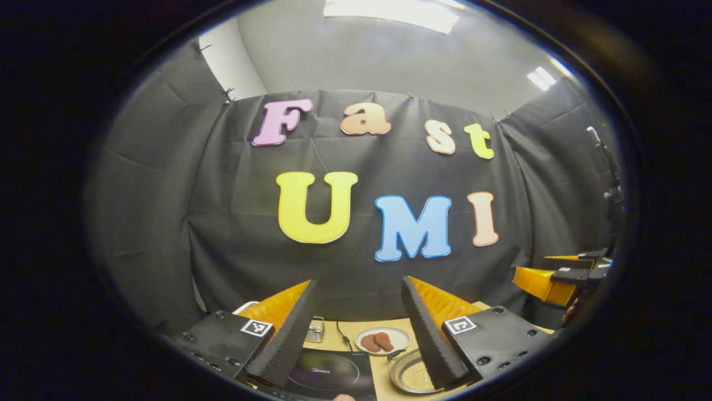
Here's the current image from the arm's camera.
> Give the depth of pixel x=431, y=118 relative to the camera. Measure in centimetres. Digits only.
86.1
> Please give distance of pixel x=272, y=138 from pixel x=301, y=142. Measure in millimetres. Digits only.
174
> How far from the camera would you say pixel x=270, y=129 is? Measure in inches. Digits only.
31.7
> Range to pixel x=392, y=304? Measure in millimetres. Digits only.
724
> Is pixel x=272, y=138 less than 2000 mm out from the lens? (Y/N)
Y
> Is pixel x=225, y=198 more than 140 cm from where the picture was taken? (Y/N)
N
